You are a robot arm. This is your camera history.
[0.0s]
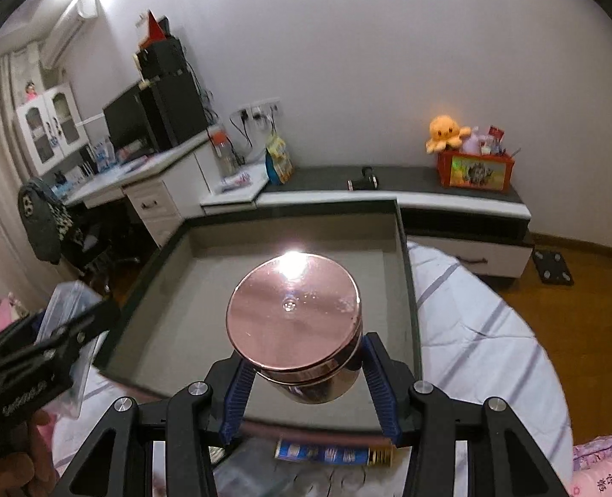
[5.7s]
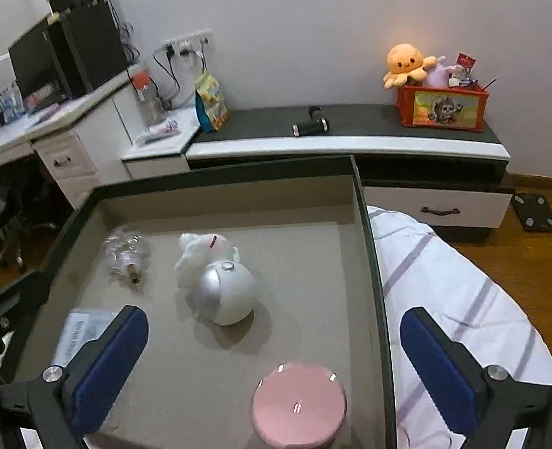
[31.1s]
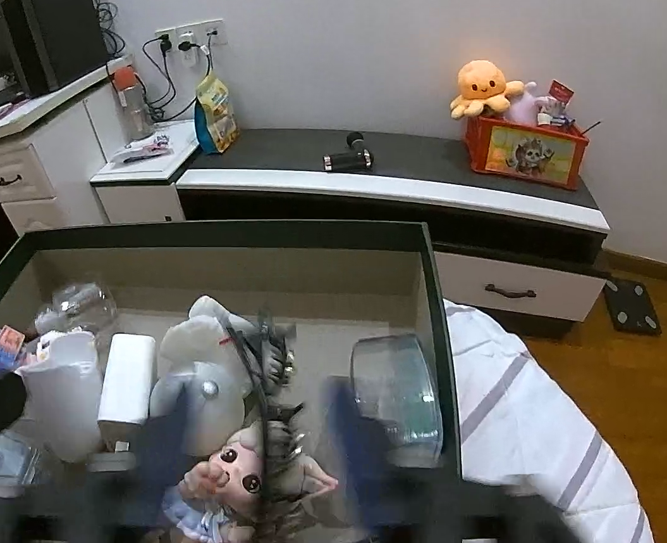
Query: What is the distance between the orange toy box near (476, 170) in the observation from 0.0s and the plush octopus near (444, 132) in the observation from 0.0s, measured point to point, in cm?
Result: 20.4
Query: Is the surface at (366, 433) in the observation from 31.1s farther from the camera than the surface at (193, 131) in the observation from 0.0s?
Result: no
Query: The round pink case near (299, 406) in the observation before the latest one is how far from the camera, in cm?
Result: 12.2
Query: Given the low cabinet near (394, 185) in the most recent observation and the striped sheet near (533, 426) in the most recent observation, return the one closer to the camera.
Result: striped sheet
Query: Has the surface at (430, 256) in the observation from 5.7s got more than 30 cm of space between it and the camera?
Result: no
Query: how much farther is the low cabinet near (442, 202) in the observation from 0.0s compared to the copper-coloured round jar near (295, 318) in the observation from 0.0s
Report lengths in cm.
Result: 80.9
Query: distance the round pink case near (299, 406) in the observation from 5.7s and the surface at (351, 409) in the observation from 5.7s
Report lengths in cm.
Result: 6.0
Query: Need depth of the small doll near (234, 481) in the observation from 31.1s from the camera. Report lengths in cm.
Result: 12.3
